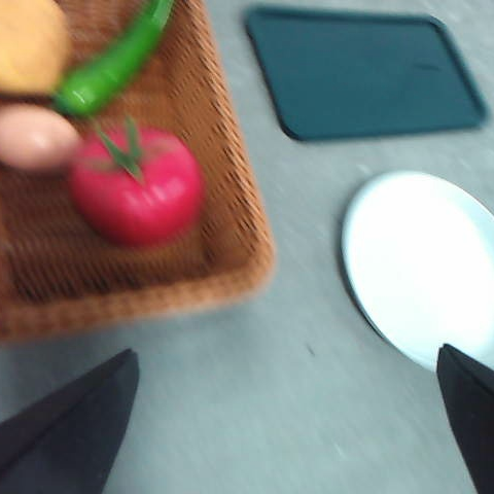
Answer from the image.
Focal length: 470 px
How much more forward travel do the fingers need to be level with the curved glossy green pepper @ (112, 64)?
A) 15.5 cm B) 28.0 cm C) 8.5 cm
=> B
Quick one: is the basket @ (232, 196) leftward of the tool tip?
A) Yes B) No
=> A
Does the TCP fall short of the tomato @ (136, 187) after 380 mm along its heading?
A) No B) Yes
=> A
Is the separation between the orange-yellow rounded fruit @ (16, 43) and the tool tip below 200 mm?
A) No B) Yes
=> A
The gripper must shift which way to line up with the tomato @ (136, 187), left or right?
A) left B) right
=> A
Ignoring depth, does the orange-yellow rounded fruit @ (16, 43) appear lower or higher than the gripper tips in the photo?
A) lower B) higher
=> B
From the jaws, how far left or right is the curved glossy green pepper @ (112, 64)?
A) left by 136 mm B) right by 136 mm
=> A
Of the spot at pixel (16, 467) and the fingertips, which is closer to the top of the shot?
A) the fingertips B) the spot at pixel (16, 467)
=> A
